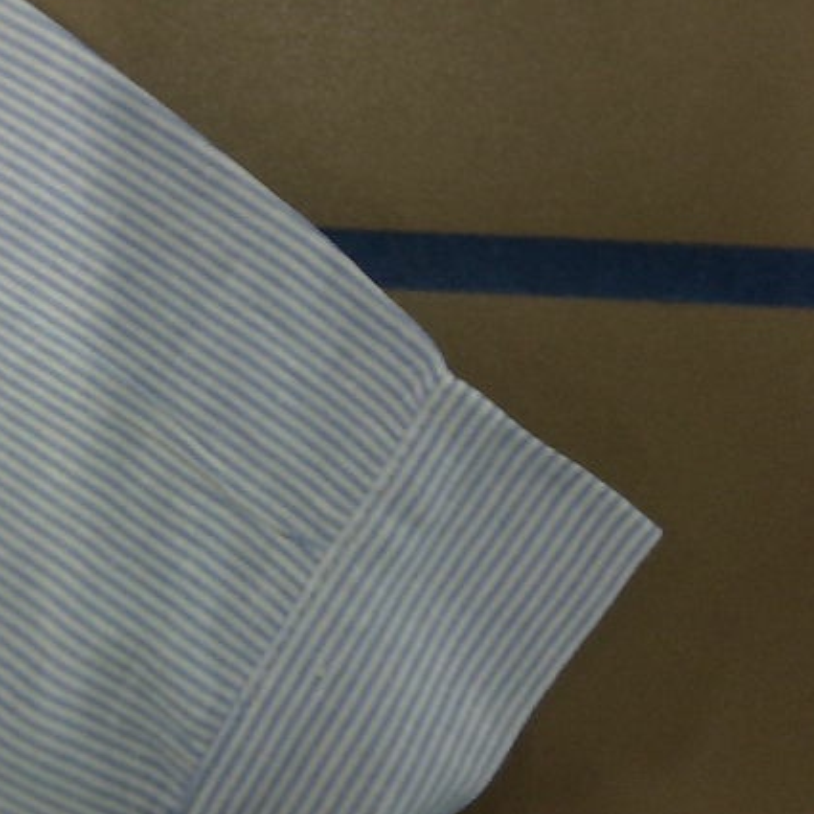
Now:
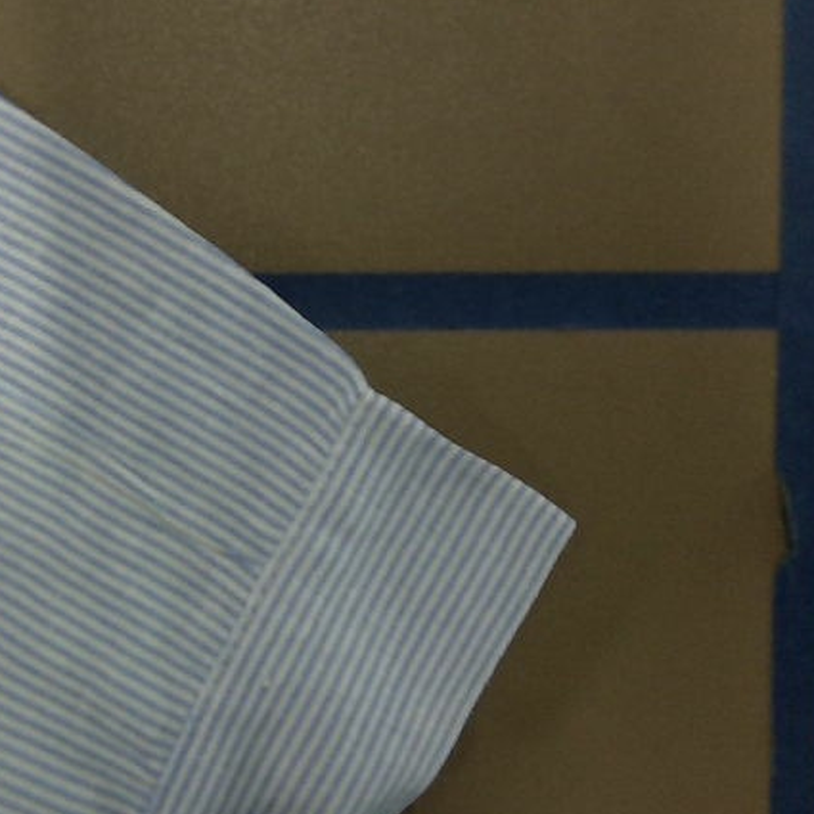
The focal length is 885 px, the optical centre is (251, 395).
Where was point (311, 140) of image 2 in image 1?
[415, 97]
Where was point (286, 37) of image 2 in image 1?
out of view
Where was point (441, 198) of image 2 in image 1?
[547, 161]
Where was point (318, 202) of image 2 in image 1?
[420, 159]
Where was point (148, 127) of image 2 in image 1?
[250, 77]
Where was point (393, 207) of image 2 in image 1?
[497, 169]
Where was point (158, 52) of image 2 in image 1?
[264, 2]
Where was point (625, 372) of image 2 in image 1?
[731, 350]
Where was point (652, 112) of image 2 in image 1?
[771, 82]
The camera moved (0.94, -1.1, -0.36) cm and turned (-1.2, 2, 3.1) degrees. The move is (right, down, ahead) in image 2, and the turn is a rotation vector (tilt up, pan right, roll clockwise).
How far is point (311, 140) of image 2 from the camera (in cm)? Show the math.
Same point in image 1: (415, 97)
Lens distortion: small
Corrected for the turn = (415, 97) rotated by (1.2, -2, -3.1) degrees = (368, 70)
Parallax in y = 70 − 140 = -70 px
Pixels from centre = 70 − 395 = -325 px
Depth = (focal length × move down − pixels from centre × move ahead) ÷ parallax = (885 × (-1.1) − (-325) × (-0.36)) ÷ (-70) = (-973.5 − 117) ÷ (-70) = -1090.5 ÷ (-70) = 15.6 cm
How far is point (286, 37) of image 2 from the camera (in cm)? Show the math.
Same point in image 1: out of view, so can't triangulate
Estimated depth ≈ 15.5 cm
